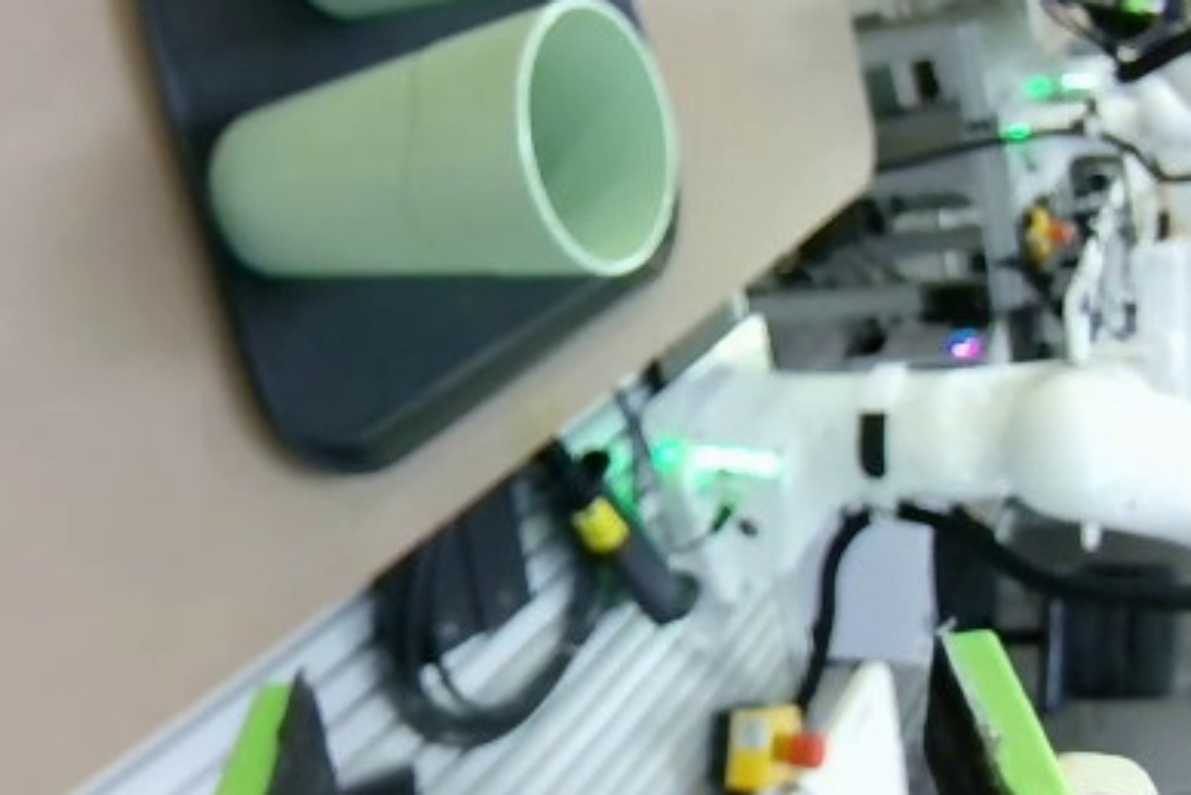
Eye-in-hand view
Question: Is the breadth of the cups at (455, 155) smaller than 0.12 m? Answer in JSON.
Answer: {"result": true}

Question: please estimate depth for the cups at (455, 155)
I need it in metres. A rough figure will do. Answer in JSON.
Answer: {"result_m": 0.32}

